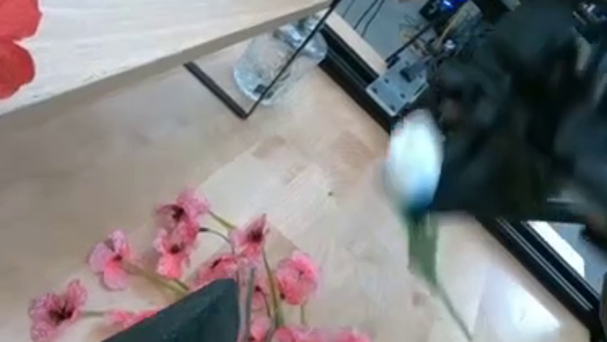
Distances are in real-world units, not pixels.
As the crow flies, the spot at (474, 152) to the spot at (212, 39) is 15.7 cm.
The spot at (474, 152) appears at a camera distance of 30.1 cm.
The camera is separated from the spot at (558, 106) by 27.9 cm.
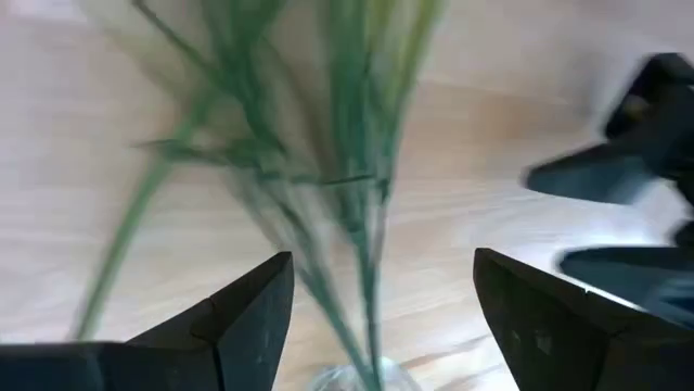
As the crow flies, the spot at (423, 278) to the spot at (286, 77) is 14.2 cm.
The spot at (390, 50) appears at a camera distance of 13.8 cm.
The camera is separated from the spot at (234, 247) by 14.5 cm.
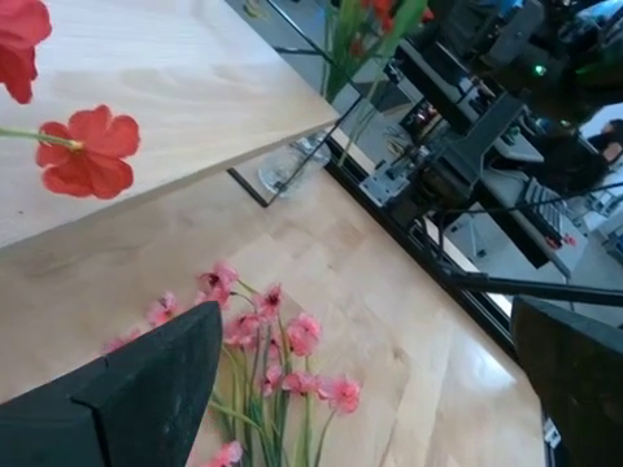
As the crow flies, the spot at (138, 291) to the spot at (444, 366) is 38.8 cm.
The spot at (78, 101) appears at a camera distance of 20.6 cm.
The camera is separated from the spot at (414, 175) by 66.0 cm.
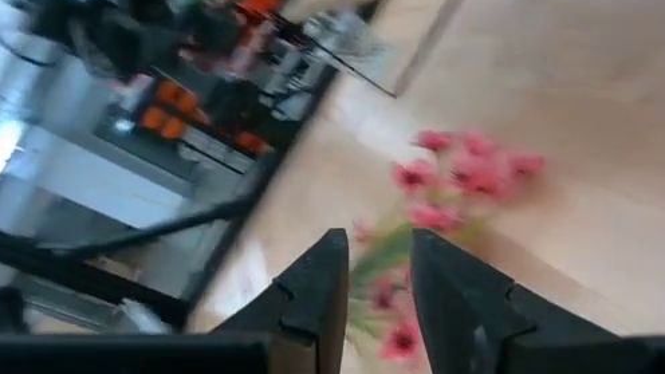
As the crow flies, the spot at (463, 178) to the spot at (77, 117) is 440.7 cm.
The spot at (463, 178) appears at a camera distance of 30.1 cm.
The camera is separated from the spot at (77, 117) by 392.5 cm.
